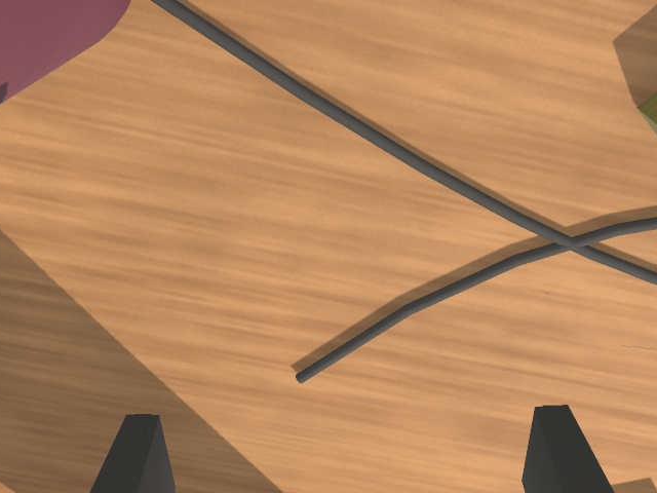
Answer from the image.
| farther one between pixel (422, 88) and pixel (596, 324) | pixel (596, 324) |
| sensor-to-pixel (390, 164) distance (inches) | 8.9 |
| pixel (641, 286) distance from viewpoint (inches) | 9.6 |
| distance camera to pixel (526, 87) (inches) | 8.4 |
